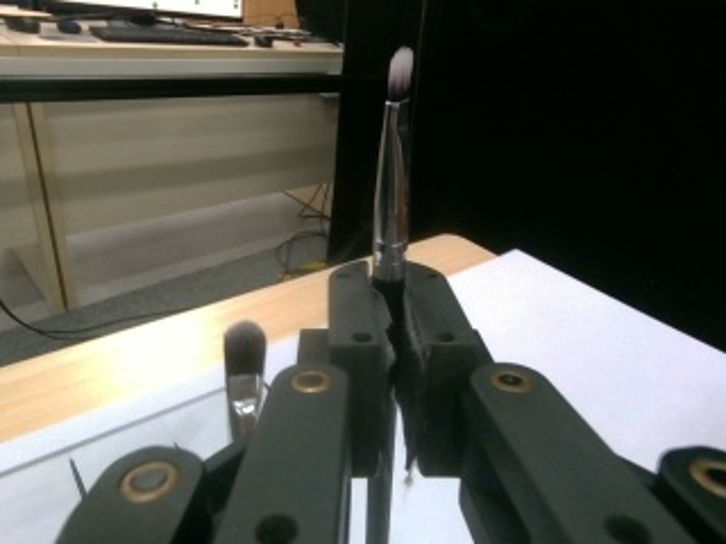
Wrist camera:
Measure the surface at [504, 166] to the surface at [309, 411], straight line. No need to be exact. 125cm
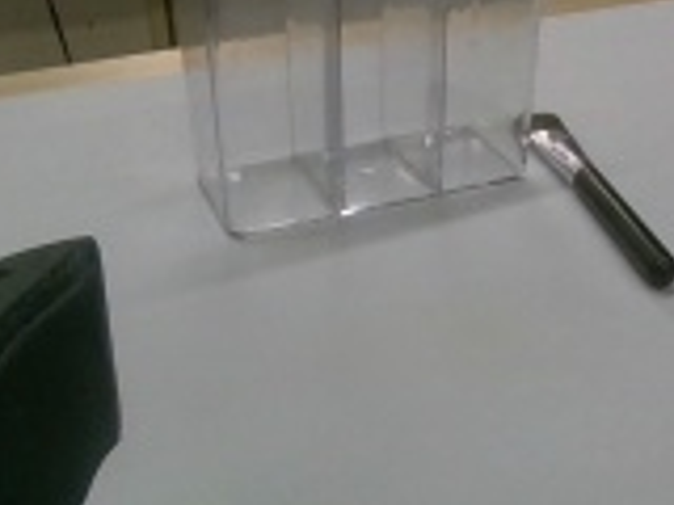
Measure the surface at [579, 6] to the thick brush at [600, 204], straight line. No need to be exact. 34cm
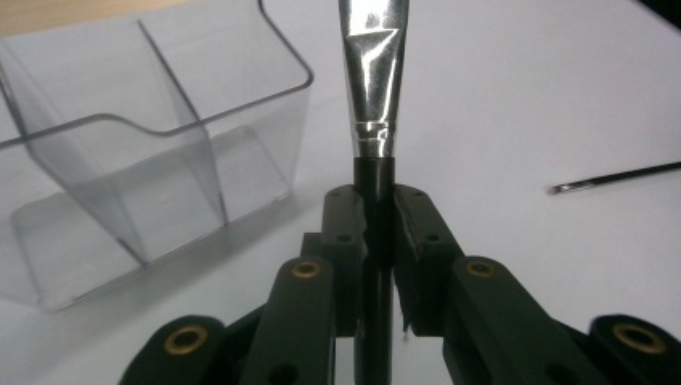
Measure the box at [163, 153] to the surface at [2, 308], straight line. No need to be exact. 11cm
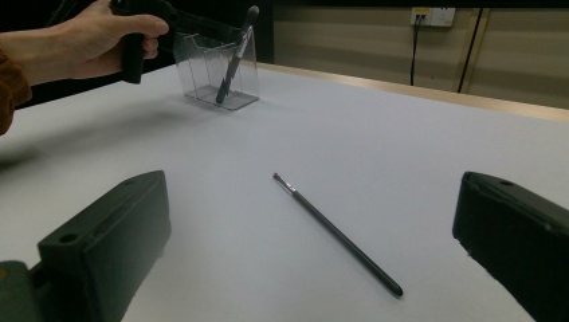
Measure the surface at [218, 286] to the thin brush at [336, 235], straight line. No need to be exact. 9cm
